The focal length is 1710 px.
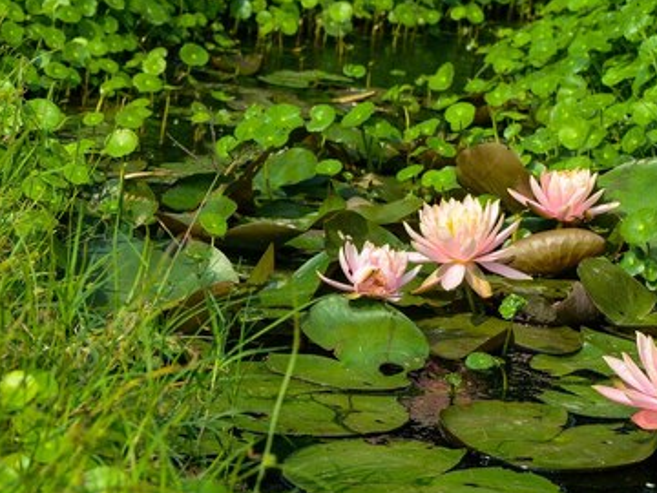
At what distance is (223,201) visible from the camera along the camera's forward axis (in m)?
4.16

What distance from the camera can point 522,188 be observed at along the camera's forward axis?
4.26 metres

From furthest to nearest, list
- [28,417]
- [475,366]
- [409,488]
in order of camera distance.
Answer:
[475,366]
[409,488]
[28,417]

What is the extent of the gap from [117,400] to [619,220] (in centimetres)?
201

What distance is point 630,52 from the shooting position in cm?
479

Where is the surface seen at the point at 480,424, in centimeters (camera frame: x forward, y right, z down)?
(315, 28, 33)

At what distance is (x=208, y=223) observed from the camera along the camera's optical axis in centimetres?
383

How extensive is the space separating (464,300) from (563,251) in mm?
272

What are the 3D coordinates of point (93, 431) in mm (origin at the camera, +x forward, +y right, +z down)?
(2149, -293, 232)

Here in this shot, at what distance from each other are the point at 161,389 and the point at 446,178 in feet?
6.48

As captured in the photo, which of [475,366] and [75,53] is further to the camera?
[75,53]

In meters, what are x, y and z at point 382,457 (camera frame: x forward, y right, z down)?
(2.99, 0.09, 0.37)

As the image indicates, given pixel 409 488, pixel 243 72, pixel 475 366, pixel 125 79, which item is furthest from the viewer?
pixel 243 72

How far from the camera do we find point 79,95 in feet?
18.4

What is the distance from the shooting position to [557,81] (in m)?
4.92

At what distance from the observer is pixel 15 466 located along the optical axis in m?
2.21

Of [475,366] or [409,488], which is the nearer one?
[409,488]

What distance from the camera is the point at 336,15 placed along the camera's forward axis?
6.52 m

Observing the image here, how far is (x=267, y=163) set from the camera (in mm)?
4524

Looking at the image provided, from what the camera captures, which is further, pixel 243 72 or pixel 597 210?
pixel 243 72

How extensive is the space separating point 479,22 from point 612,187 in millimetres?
3314

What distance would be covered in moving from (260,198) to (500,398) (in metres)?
1.27

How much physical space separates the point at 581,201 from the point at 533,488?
1.26m
